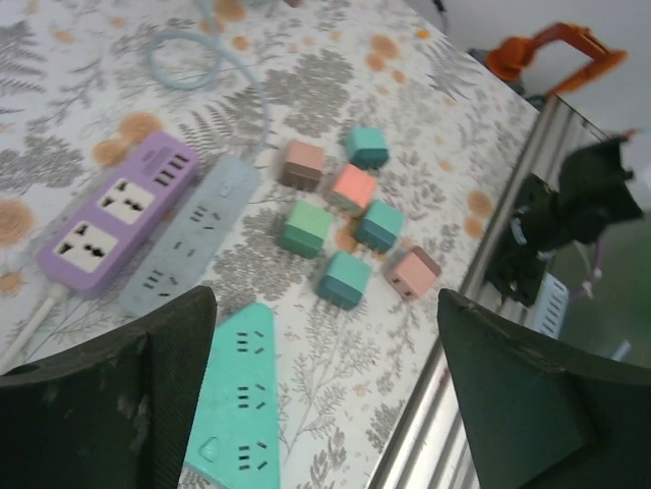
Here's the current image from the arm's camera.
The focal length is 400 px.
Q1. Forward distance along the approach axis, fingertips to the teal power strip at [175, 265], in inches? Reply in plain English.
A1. Along where the gripper points, the separation between its tips and the teal power strip at [175, 265] is 4.7 in.

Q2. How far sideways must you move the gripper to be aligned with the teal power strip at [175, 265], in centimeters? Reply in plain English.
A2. I need to move sideways to line up with the teal power strip at [175, 265], and the move is 12.5 cm to the left.

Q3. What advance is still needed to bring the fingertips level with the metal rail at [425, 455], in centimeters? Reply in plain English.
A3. The forward distance from the fingertips along the gripper's axis to the metal rail at [425, 455] is 0.8 cm.

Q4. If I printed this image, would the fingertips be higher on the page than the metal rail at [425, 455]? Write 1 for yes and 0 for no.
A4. 1.

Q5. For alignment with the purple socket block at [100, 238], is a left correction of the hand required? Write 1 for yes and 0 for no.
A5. 1

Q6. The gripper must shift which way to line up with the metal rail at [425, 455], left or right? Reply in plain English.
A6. Horizontally, the metal rail at [425, 455] is offset from the gripper to the right.

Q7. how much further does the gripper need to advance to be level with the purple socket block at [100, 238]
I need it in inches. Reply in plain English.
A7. The forward distance from the fingertips along the gripper's axis to the purple socket block at [100, 238] is 4.9 in.

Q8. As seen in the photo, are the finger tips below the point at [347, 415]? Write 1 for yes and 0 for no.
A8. 0.

